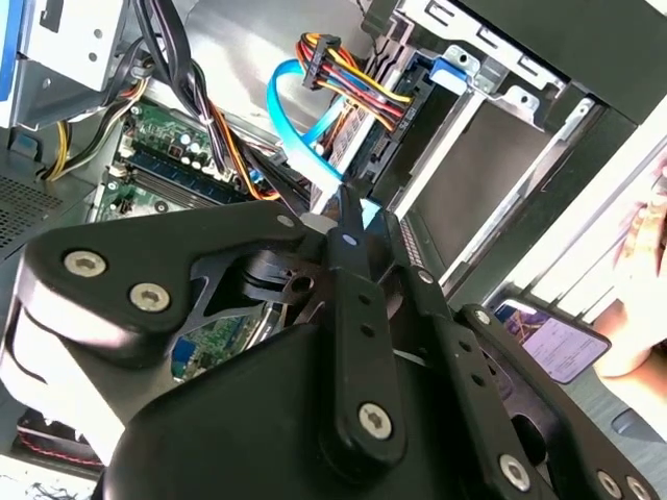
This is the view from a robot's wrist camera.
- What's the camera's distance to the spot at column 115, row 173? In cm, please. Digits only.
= 33.4
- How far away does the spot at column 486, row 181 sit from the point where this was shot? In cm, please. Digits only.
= 27.2
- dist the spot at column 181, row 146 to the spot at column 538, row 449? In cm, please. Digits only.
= 32.8
